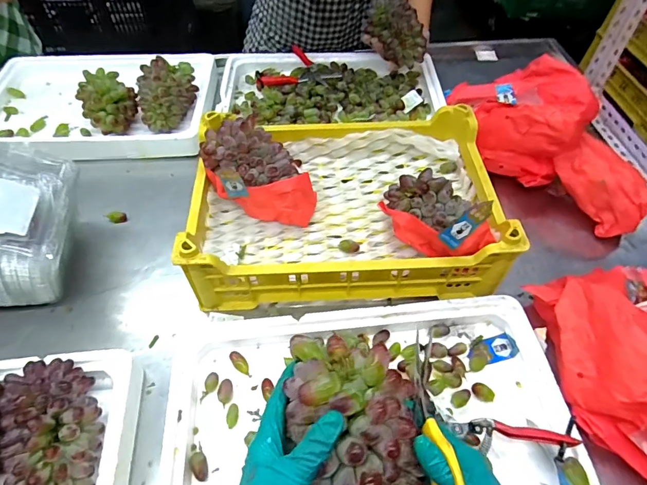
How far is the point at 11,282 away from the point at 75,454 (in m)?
0.270

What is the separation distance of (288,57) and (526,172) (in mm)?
635

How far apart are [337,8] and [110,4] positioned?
93.9 cm

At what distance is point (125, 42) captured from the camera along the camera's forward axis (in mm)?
1474

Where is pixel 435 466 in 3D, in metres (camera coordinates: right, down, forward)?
(0.080, 0.160, 0.290)

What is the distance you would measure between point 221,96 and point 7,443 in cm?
73.7

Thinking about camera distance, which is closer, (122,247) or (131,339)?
(131,339)

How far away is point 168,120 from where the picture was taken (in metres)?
0.838

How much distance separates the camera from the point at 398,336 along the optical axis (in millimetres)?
580

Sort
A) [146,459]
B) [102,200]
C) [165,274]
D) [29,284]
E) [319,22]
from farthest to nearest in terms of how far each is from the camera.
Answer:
1. [319,22]
2. [102,200]
3. [165,274]
4. [29,284]
5. [146,459]

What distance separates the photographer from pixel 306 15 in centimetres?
95.6

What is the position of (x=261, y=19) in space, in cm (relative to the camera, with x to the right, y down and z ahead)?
(-15.7, -56.4, 102.7)

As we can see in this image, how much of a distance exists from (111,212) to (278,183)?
342mm

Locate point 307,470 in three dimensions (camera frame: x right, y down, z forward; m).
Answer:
(-0.010, 0.145, 0.259)

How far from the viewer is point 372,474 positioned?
0.271 metres

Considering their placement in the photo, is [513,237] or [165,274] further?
[165,274]

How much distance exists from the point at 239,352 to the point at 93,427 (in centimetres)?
18.7

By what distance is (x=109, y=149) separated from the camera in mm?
829

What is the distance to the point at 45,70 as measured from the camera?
1.005 metres

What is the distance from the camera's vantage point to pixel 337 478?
0.924ft

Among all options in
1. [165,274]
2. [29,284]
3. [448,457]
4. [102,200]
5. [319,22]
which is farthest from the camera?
[319,22]

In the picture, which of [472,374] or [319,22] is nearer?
[472,374]

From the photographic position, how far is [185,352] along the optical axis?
53.8 centimetres
